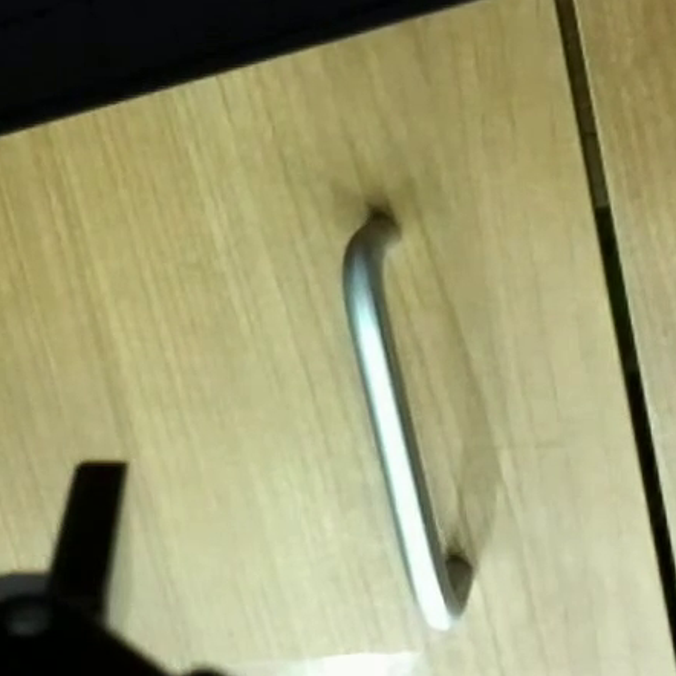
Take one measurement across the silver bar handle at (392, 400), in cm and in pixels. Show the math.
Physical span ~ 10.2 cm
Edge pixels: (363, 226), (432, 628)
Span in the image = sqrt((432 - 363)**2 + (628 - 226)**2) = 408 px
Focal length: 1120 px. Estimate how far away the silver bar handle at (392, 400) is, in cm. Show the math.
Depth = focal length * physical span / span in the image = 1120 * 10.2 / 408 = 28.0 cm
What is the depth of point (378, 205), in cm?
29.1
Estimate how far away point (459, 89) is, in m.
0.277
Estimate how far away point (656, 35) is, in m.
0.262
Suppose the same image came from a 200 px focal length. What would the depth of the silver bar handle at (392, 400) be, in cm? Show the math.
Depth = focal length * physical span / span in the image = 200 * 10.2 / 408 = 5.0 cm
